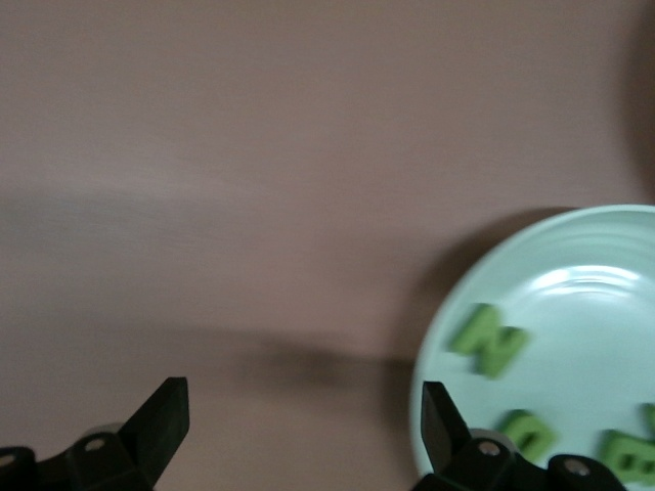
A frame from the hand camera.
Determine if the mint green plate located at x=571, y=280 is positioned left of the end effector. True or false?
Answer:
False
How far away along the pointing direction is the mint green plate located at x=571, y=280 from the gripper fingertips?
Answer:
5.1cm
